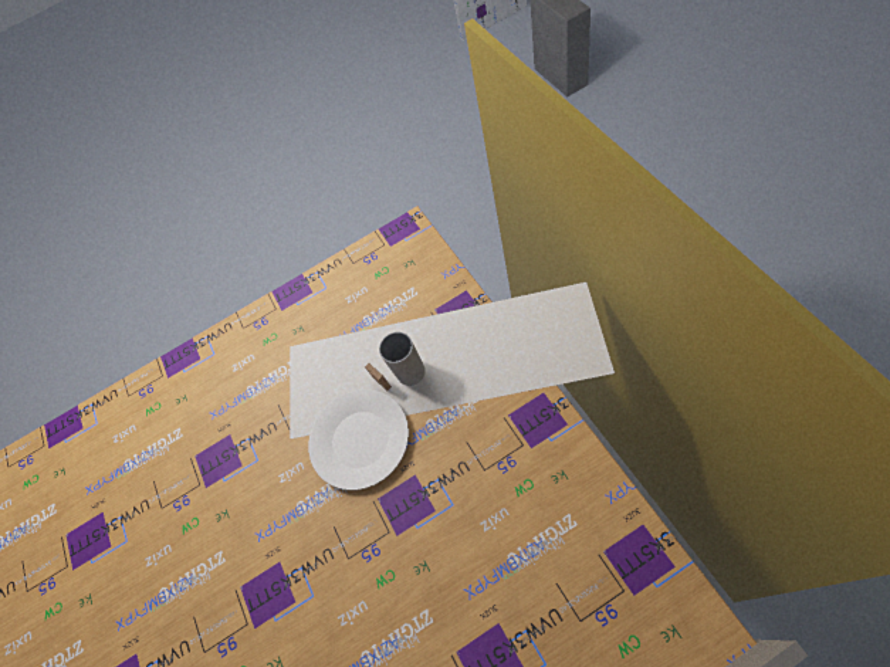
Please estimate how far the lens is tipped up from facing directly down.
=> Approximately 30 deg.
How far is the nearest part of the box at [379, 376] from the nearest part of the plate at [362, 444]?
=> Approximately 1.0 cm.
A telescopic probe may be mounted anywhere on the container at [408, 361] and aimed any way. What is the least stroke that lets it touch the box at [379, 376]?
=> Approximately 1.7 cm.
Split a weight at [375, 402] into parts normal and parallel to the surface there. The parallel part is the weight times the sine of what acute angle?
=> Approximately 18 deg.
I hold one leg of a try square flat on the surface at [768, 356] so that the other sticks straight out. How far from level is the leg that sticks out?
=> Approximately 0 deg.
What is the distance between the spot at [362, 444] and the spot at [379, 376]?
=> Approximately 14.2 cm.
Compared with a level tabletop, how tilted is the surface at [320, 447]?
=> Approximately 18 deg.
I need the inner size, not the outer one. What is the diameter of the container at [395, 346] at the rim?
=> Approximately 6.3 cm.
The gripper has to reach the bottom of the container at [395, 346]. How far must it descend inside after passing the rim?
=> Approximately 11.5 cm.
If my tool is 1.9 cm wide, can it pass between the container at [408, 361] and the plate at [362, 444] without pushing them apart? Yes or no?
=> Yes.
